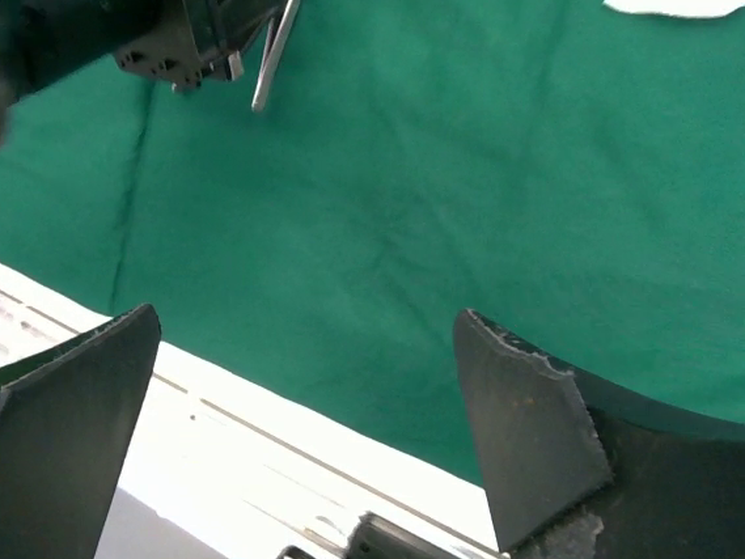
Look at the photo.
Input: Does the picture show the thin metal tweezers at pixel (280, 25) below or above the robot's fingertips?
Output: above
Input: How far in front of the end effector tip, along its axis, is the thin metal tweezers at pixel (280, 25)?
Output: 19.7 centimeters
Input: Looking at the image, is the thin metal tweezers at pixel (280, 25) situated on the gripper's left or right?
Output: left
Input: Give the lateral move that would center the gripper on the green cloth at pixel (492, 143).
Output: right: 8.6 centimeters
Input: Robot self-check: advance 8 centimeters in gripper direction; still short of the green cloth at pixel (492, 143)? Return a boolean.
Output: true
